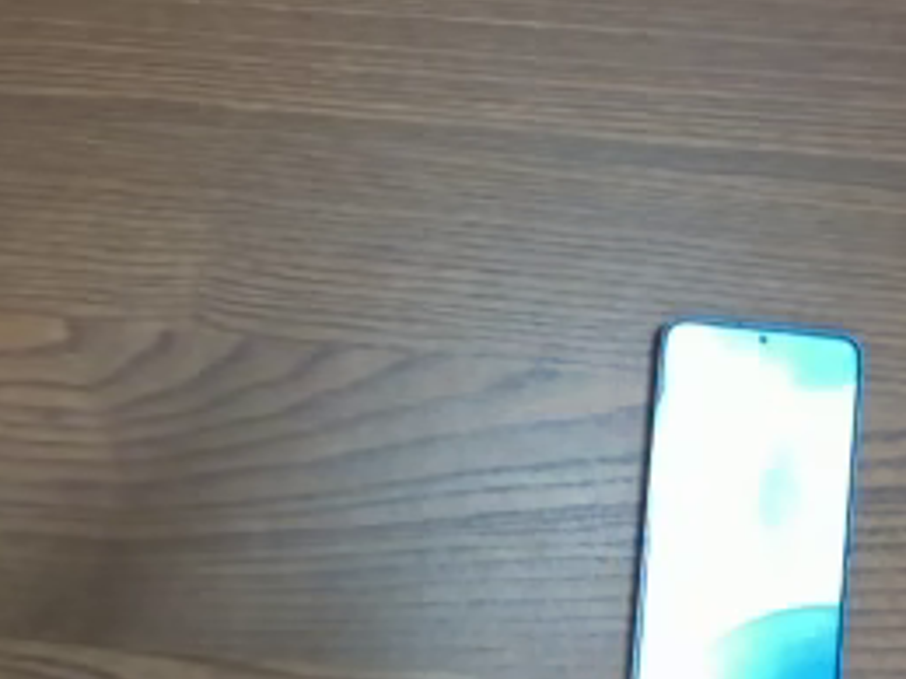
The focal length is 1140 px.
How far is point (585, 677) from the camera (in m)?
0.42
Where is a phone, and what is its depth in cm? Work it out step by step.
Location: (757, 383)
Edges: (645, 530), (847, 547)
Size in pixels = √((847 − 645)² + (547 − 530)²) = 203 px
Actual size ≈ 7.5 cm
Depth = focal length × actual size / size in pixels = 1140 × 7.5 / 203 = 42.1 cm
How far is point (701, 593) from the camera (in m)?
0.42
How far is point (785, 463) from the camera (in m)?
0.42
